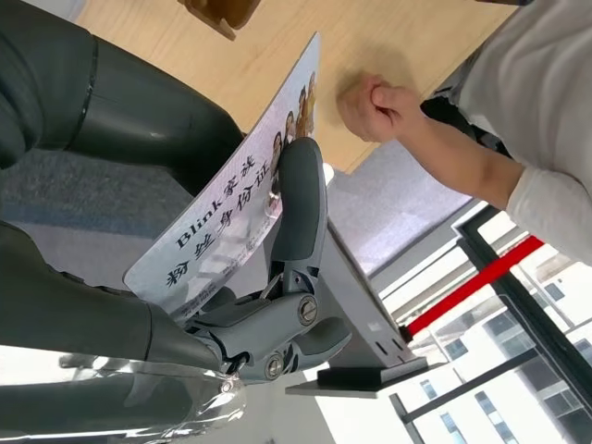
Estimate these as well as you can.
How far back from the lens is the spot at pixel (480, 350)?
3.339 meters from the camera.
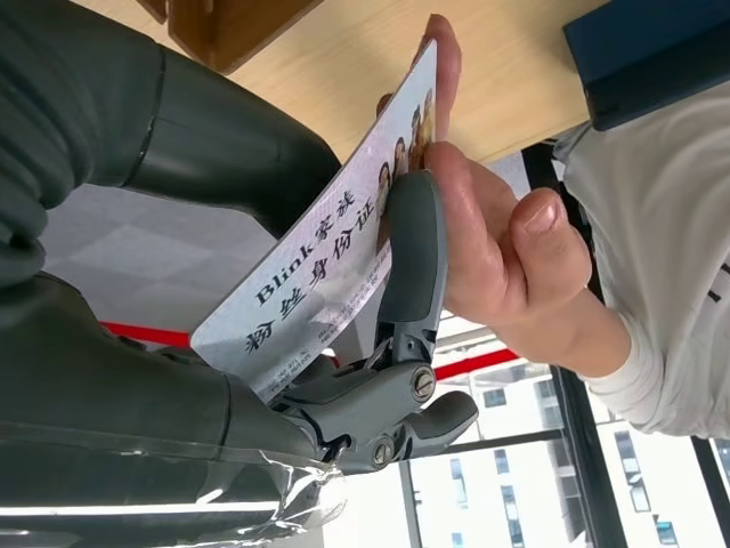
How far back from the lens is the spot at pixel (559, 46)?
0.448 meters from the camera.
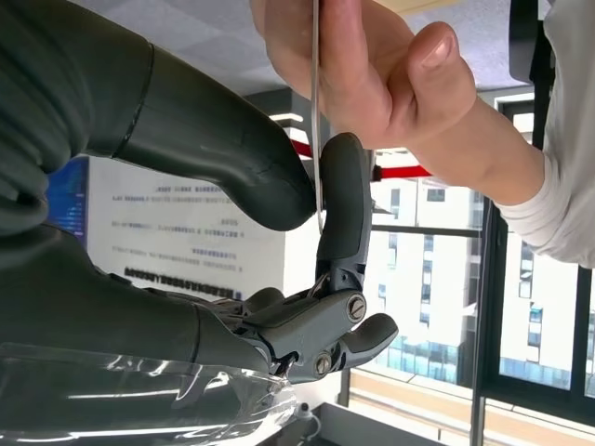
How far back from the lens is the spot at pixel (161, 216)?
4.079 meters from the camera.
